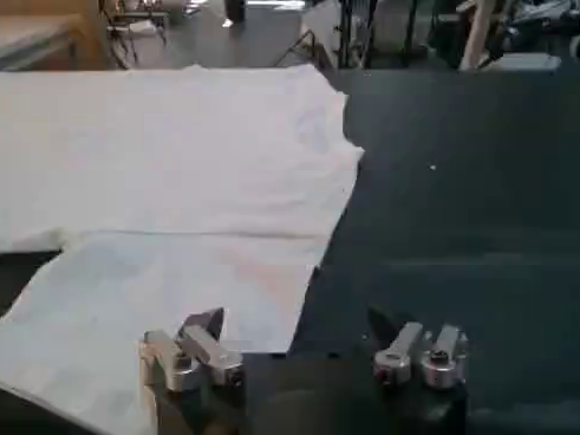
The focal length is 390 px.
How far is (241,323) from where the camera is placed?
24.8cm

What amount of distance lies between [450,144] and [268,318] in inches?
12.50

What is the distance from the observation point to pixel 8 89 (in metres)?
0.621

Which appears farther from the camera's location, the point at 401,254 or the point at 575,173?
the point at 575,173

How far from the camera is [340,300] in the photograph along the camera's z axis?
0.269 metres

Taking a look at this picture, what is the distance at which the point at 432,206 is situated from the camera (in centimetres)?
35.6

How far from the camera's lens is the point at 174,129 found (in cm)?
48.6

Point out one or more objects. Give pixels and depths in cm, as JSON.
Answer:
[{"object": "sleeve", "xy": [157, 296], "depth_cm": 26.7}]

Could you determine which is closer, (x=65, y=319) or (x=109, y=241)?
(x=65, y=319)

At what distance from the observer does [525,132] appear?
0.470 meters

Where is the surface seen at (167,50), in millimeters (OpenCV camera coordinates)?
(-1304, -1768, 4054)

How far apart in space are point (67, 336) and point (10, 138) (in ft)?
1.189

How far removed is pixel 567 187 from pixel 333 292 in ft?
0.893

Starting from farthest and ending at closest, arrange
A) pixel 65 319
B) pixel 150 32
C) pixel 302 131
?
pixel 150 32 → pixel 302 131 → pixel 65 319

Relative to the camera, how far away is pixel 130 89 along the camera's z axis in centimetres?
61.2

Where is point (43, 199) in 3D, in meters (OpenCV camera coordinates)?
(-0.239, -0.018, 0.364)

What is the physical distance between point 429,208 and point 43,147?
1.452ft

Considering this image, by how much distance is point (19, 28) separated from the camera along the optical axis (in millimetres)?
1041
